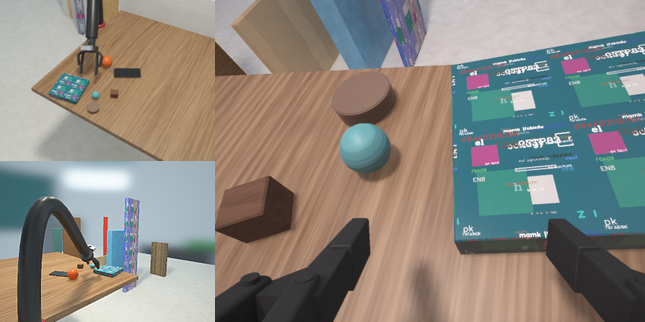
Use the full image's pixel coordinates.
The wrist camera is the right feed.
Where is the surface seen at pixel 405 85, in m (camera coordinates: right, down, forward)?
(-0.025, -0.078, 0.283)

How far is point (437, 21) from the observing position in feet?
6.001

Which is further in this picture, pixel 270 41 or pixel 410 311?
pixel 270 41

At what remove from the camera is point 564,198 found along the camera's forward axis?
0.152m

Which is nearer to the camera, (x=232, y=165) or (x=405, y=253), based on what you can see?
(x=405, y=253)

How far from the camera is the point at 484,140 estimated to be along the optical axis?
18.7cm

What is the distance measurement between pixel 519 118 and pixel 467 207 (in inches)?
2.96

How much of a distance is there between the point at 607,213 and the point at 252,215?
22.1 centimetres

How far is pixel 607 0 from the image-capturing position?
154.1 cm

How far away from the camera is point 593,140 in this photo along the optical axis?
0.168 meters

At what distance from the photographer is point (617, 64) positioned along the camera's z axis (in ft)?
0.646

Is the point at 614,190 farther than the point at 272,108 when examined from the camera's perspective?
No

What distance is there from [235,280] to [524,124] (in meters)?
0.237

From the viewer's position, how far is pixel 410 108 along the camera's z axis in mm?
261

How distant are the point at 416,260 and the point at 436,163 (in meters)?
0.076

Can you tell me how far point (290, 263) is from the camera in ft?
0.656

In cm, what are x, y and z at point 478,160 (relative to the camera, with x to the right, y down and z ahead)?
(3.2, -0.1, 17.9)

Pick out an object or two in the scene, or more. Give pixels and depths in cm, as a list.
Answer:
- ball [365,148]: 19.9 cm
- box [550,146]: 17.3 cm
- cylinder [364,98]: 25.4 cm
- block [255,210]: 19.3 cm
